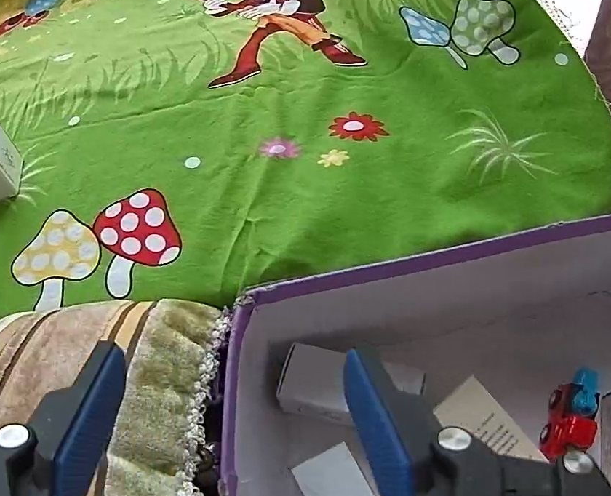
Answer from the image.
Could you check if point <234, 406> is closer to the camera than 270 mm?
yes

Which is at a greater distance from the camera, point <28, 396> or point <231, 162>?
point <231, 162>

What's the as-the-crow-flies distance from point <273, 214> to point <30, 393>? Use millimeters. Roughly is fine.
152 mm

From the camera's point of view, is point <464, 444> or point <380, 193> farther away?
point <380, 193>

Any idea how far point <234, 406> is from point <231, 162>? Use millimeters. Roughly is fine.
148 mm

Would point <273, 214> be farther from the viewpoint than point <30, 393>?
yes

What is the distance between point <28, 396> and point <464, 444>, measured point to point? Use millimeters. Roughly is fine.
144 mm

